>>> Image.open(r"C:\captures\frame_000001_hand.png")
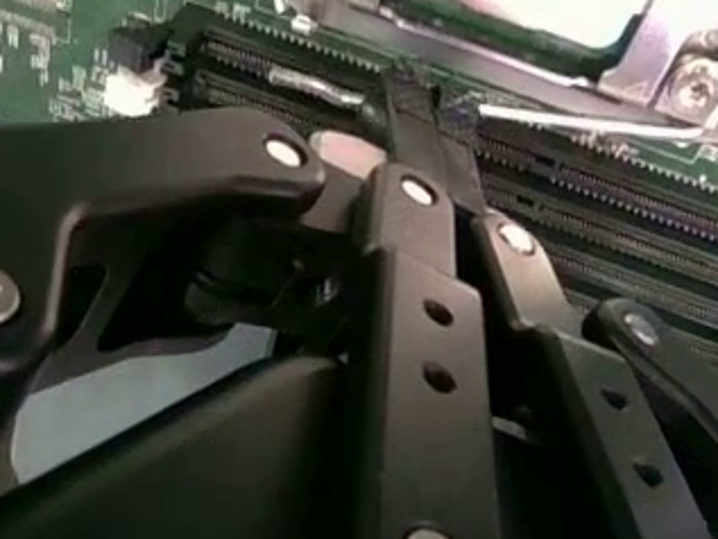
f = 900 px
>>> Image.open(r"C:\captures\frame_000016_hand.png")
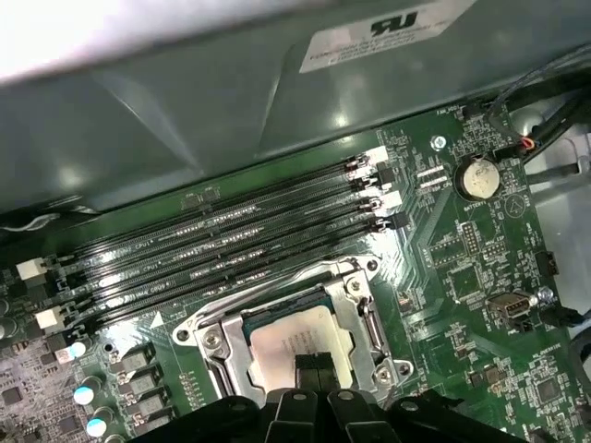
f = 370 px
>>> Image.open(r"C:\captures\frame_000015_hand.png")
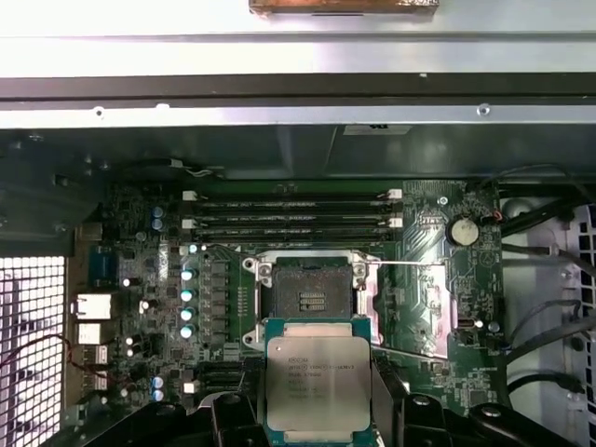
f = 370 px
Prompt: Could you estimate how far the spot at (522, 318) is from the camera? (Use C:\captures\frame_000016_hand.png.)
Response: Estimated at 18.5 cm.

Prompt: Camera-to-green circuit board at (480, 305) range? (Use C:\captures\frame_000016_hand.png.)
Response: I'd say 19.0 cm.

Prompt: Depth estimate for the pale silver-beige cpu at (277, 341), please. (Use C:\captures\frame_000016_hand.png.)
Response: Somewhere near 16.5 cm.

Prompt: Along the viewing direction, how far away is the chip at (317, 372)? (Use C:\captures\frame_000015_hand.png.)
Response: Its depth is about 15.3 cm.

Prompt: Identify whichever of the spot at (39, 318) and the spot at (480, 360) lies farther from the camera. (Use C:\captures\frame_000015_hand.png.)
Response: The spot at (480, 360), it's more distant.

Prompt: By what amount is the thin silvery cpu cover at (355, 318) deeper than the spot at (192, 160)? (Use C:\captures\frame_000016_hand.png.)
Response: About 4.8 cm further away.

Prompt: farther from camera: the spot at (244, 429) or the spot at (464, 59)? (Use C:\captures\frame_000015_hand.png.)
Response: Farther: the spot at (464, 59)

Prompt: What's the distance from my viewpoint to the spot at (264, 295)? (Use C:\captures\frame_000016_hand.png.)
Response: The spot at (264, 295) sits about 16.8 cm away.

